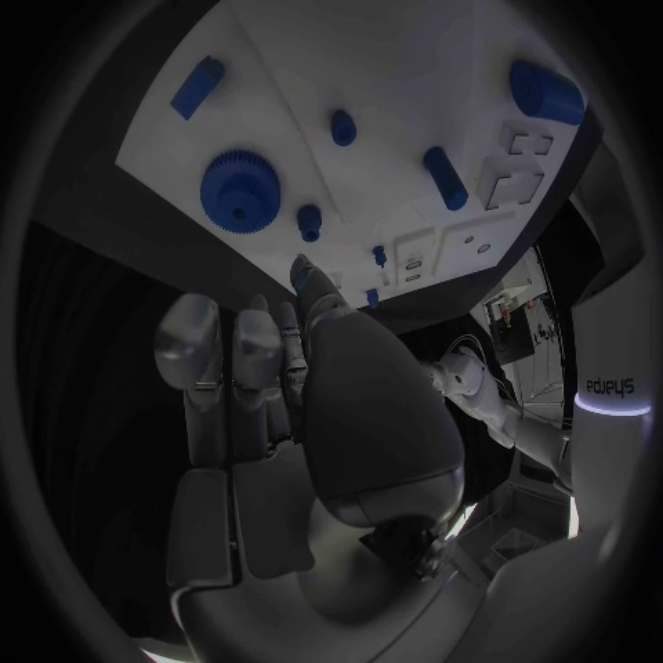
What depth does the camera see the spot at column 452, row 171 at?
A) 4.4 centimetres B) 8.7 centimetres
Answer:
B)
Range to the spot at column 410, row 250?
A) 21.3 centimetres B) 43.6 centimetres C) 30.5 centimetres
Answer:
A)
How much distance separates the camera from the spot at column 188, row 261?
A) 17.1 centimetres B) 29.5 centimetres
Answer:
A)
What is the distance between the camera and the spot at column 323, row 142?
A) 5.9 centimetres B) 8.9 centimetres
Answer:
B)
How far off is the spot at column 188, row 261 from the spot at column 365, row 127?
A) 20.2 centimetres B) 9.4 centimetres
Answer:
A)
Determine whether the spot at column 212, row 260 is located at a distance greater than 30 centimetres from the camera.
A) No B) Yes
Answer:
A)
